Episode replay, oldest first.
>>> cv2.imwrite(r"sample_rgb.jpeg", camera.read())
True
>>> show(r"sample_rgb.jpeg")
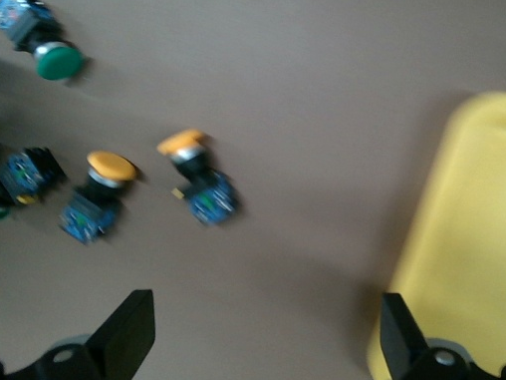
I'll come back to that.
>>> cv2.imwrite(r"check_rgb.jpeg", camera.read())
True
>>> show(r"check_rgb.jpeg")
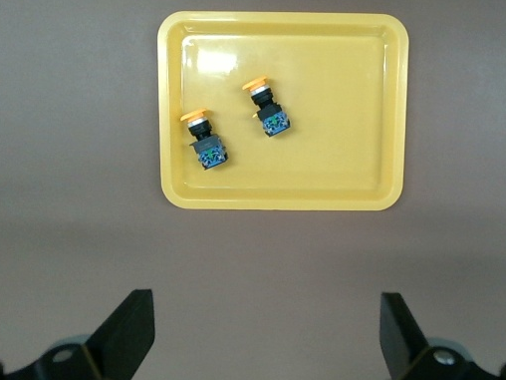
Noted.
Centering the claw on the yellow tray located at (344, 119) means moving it eight centimetres right and seven centimetres up.
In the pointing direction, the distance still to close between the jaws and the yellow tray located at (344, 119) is forty centimetres.
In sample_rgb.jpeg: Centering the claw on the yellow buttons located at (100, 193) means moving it sixteen centimetres left and one centimetre up.
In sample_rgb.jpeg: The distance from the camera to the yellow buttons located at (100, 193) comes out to thirty-four centimetres.
